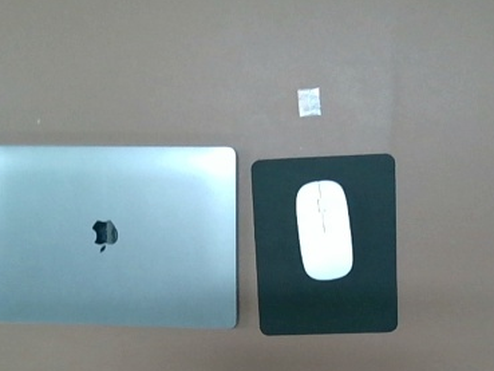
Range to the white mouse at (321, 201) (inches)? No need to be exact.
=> roughly 23 inches
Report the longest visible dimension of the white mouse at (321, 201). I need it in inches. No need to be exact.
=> roughly 5 inches
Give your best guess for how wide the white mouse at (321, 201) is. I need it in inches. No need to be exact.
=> roughly 2 inches
